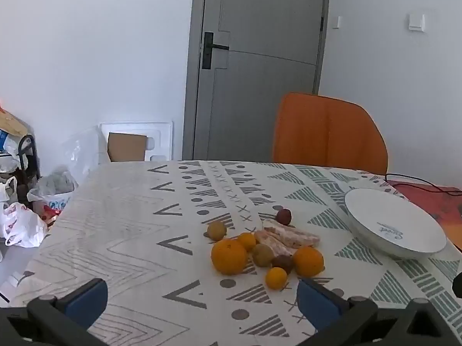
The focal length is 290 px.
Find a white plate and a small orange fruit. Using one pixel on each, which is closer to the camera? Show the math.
White plate: at (399, 227), depth ≈ 43.9 cm
Small orange fruit: at (229, 255), depth ≈ 31.9 cm
Comparison: 31.9 < 43.9
Closer: small orange fruit
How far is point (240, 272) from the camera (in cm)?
33.4
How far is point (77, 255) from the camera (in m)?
0.33
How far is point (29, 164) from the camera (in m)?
1.60
